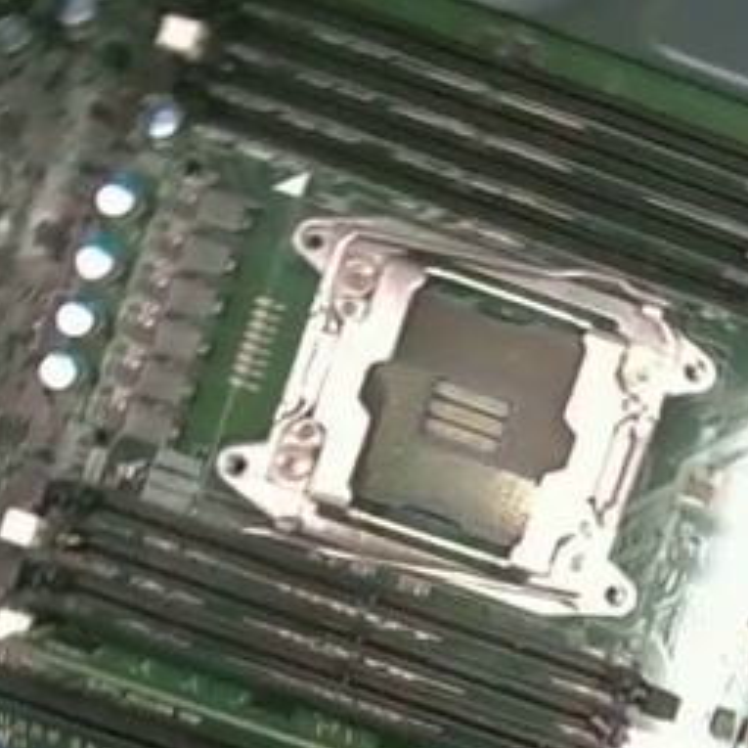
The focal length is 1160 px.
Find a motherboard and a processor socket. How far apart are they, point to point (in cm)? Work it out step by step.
Motherboard: pixel (379, 415), depth: about 27.0 cm
Processor socket: pixel (476, 394), depth: about 27.0 cm
Difference in the image plane: about 2.3 cm
Depth difference = 27.0 - 27.0 = 0.0 cm
Distance = sqrt(difference in the image plane^2 + depth difference^2) = sqrt(2.3^2 + 0.0^2) = 2.3 cm
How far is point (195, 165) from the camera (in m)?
0.269
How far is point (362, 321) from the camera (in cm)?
26.7
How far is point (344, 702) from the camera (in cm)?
27.4
